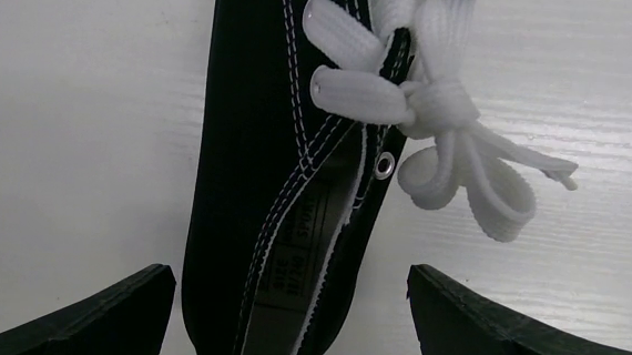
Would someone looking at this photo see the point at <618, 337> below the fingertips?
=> yes
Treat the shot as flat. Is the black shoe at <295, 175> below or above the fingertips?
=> above
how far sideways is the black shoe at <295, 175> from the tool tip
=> 0.003 m right
